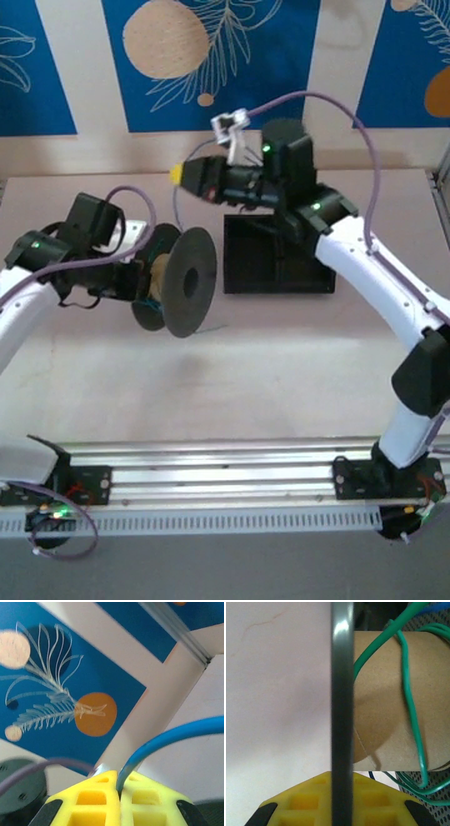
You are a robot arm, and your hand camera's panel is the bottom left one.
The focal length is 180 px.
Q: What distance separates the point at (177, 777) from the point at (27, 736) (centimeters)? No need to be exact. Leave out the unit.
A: 49
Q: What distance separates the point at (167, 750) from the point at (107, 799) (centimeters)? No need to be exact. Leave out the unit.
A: 60
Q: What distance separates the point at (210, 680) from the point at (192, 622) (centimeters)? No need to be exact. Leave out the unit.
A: 20
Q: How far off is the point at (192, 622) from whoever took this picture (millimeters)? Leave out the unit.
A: 602
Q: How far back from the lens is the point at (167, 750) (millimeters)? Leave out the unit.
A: 623
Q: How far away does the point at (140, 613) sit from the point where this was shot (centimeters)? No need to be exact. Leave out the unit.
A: 62
